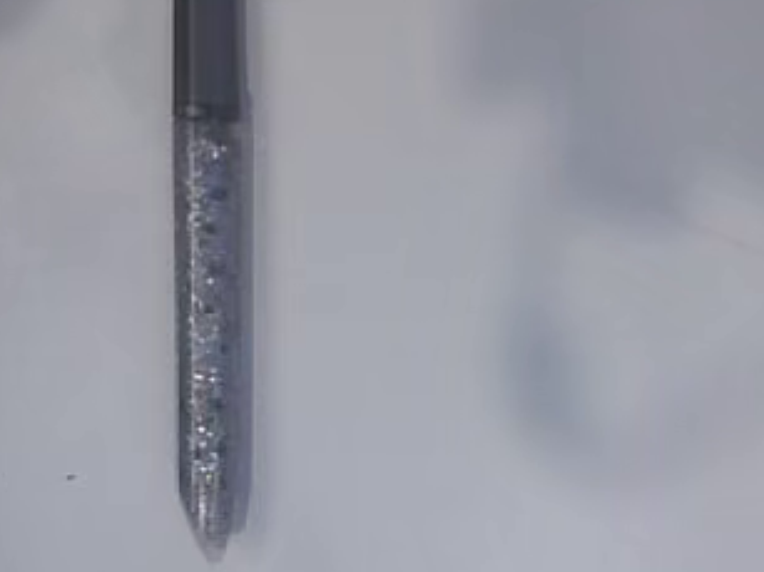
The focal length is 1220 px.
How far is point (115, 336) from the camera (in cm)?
28.2
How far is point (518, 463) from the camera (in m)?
0.276
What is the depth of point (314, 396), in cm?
27.9
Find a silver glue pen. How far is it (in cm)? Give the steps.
Position in the image: (205, 242)
Opposite edges: (175, 253), (250, 253)
Size in the image = 250 - 175 = 75 px
Actual size ~ 1.6 cm
Distance from the camera = focal length * actual size / size in the image = 1220 * 1.6 / 75 = 26.0 cm
